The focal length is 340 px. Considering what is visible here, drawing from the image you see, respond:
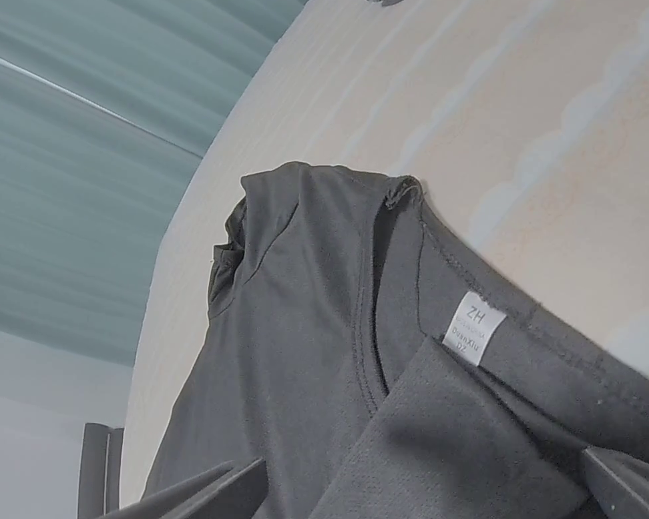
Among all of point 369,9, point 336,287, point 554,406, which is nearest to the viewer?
point 554,406

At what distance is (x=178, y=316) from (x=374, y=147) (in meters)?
0.48

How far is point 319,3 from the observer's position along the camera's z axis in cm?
80.2

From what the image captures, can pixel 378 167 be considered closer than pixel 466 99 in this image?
No

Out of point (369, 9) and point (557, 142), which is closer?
point (557, 142)

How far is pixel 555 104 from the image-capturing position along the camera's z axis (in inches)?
4.72

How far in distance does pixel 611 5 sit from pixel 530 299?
15.4 centimetres

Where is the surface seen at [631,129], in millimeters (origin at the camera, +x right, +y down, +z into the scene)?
(105, -50, 89)

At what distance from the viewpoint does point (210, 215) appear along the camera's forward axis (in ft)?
2.13

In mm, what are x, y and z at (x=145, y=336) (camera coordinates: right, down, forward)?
(-512, 205, 949)

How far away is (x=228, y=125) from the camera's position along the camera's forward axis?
1.09 m

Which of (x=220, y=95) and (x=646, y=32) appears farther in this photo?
(x=220, y=95)

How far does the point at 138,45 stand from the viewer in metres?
1.28

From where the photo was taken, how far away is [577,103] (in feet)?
0.36

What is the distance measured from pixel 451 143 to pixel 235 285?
240 millimetres

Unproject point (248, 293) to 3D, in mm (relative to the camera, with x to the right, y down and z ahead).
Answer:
(-64, 28, 296)

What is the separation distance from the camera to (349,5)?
499 mm

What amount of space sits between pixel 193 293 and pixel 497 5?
1.674 feet

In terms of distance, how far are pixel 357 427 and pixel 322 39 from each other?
1.891 ft

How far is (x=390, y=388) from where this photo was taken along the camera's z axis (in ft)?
0.45

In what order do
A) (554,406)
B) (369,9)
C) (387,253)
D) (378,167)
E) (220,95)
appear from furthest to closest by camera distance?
(220,95) > (369,9) > (378,167) > (387,253) > (554,406)

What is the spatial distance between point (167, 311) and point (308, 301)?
0.60 meters

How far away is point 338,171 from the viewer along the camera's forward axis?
221mm
